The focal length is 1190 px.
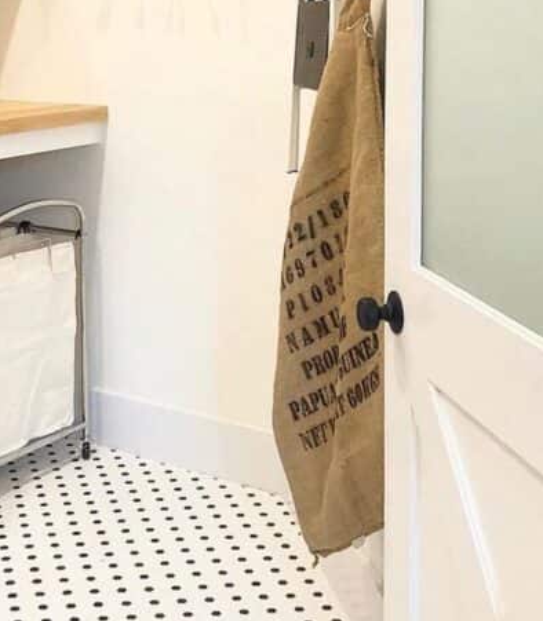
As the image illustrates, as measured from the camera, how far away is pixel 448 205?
5.38 ft

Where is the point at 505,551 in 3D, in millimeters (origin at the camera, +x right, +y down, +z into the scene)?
(282, 291, 1508)

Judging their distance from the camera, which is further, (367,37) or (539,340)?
(367,37)

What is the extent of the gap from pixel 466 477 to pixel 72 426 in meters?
2.00

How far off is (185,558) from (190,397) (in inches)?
23.4

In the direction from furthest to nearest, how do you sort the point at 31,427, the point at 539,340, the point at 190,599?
the point at 31,427 → the point at 190,599 → the point at 539,340

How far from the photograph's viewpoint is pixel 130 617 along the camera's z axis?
8.64ft

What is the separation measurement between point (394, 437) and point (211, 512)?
1370 mm

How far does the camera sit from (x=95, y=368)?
3.58m

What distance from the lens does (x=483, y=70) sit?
1.49m

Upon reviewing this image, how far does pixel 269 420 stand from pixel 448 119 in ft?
5.79

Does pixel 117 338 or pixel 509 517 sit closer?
pixel 509 517

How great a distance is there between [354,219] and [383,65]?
344mm

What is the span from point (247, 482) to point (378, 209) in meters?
1.39

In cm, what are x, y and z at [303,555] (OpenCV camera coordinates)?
(7, 58, 293)

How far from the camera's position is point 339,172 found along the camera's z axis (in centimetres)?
224

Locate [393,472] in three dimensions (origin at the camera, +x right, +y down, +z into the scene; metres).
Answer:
(0.19, 0.25, 1.88)

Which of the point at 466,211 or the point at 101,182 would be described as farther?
the point at 101,182

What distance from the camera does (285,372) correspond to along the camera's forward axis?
2402mm

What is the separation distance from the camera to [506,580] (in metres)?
1.50

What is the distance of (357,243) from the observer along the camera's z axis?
6.97ft

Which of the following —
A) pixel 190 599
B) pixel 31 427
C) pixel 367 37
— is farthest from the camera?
pixel 31 427

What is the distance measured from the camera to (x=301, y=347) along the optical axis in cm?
237
